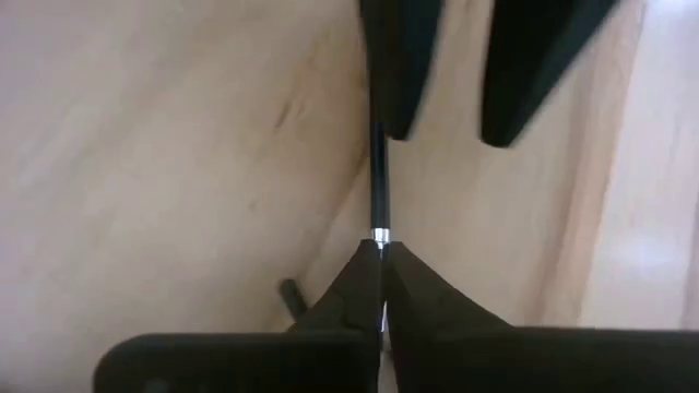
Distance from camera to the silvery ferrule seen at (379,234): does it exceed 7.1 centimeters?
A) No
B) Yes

B)

